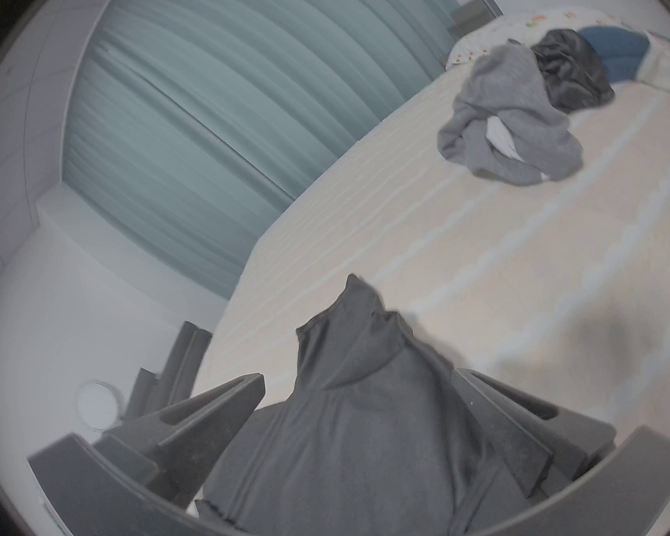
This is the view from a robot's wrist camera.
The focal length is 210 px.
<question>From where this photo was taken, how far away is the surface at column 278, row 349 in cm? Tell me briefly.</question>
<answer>I'd estimate 35.6 cm.</answer>
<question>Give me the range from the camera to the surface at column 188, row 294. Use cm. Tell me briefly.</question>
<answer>Roughly 207.5 cm.</answer>
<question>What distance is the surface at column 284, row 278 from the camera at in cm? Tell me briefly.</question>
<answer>53.5 cm, roughly.</answer>
